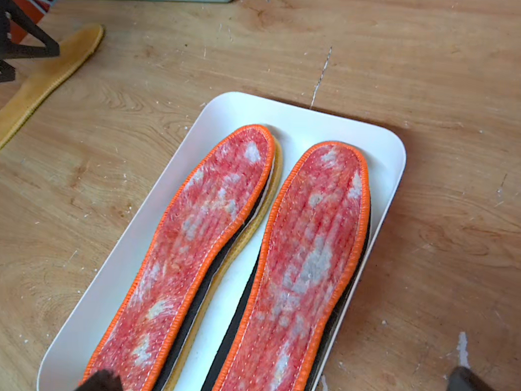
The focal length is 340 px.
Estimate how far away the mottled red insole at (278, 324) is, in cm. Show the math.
Real span: about 5.5 cm
Edges: (244, 312), (320, 340)
Span in pixels = sqrt((320 - 244)^2 + (340 - 312)^2) = 81 px
Depth = focal length * real span / span in pixels = 340 * 5.5 / 81 = 23.1 cm
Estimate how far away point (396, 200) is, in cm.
27.0
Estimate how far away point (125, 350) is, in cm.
24.6
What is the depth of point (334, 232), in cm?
24.0
